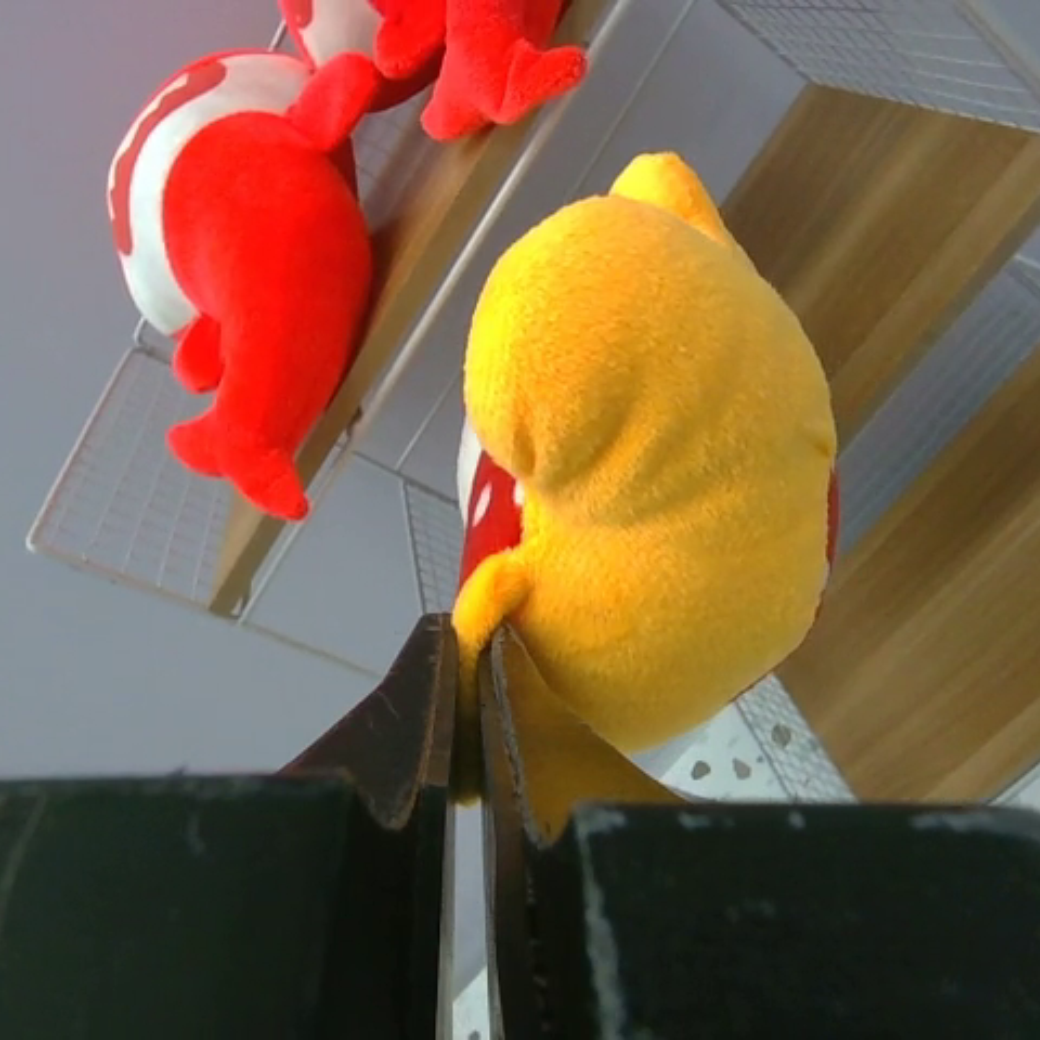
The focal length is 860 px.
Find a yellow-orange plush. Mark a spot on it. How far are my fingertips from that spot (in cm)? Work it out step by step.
Where the fingertips would meet: pixel (468, 636), depth ≈ 14.9 cm
Yellow-orange plush: pixel (644, 384), depth ≈ 12.1 cm
Ahead = object depth − fingertip depth = 12.1 − 14.9 = -2.8 cm
Right of the fingertips ≈ 2.5 cm
Down from the fingertips ≈ -3.9 cm
Distance = √(ahead² + right² + down²) = √((-2.8)² + 2.5² + (-3.9)²) = 5.4 cm
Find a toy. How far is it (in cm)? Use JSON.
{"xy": [239, 232], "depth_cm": 26.6}
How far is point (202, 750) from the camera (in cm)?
61.6
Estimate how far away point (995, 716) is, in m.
0.460
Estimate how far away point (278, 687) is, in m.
0.597
